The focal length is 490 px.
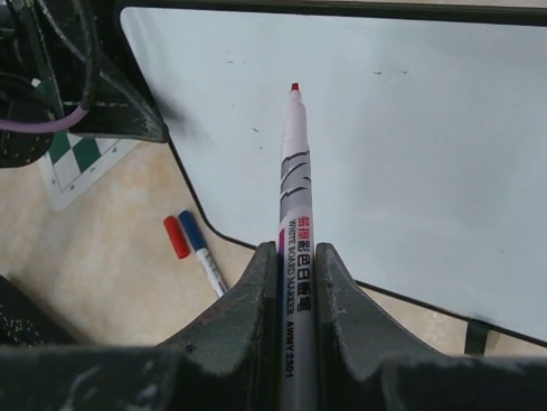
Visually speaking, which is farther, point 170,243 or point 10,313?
point 10,313

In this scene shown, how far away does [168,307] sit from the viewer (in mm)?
478

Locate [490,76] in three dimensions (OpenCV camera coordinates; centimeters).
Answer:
(8.8, -5.2, 18.8)

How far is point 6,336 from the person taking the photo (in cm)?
55.9

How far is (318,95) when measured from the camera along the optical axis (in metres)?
0.242

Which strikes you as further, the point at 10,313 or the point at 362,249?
the point at 10,313

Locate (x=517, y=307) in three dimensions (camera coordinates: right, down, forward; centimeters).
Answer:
(14.2, 5.9, 27.2)

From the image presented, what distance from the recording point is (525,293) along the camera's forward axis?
0.853 ft

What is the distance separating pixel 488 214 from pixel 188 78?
18.7 cm

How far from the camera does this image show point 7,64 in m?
0.366

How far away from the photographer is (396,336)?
7.8 centimetres

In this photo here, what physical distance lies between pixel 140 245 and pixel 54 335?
13.4 centimetres

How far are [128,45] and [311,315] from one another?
0.848 feet

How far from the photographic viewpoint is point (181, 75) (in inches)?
11.61

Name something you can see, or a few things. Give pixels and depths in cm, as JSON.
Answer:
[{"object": "red-tipped marker", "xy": [294, 166], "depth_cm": 15.0}]

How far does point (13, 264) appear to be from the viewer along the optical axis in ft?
2.001

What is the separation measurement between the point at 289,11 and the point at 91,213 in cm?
39.6

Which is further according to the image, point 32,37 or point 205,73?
point 32,37
